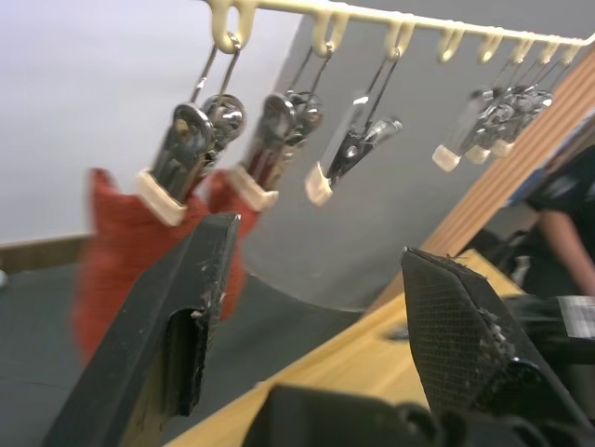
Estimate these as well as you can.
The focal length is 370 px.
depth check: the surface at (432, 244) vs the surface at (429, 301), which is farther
the surface at (432, 244)
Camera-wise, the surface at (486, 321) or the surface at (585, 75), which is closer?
the surface at (486, 321)
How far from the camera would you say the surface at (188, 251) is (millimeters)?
74 mm
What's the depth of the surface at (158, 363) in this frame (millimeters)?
57 mm
